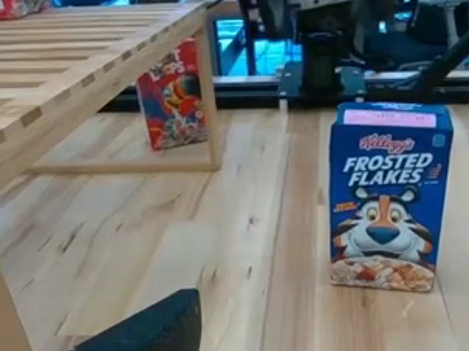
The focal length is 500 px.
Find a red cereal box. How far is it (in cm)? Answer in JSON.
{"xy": [171, 79], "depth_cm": 59.1}
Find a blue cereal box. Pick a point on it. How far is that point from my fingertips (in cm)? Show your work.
Where the fingertips would meet: pixel (337, 309), depth: about 11.0 cm
Blue cereal box: pixel (390, 138), depth: about 31.4 cm
Ahead = object depth - fingertip depth = 31.4 - 11.0 = 20.4 cm
Right of the fingertips: about 5.2 cm
Down from the fingertips: about -7.2 cm
Straight-line distance = sqrt(ahead^2 + right^2 + down^2) = sqrt(20.4^2 + 5.2^2 + (-7.2)^2) = 22.2 cm
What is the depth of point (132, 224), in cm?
46.9
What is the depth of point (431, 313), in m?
0.35
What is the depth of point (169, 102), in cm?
60.3
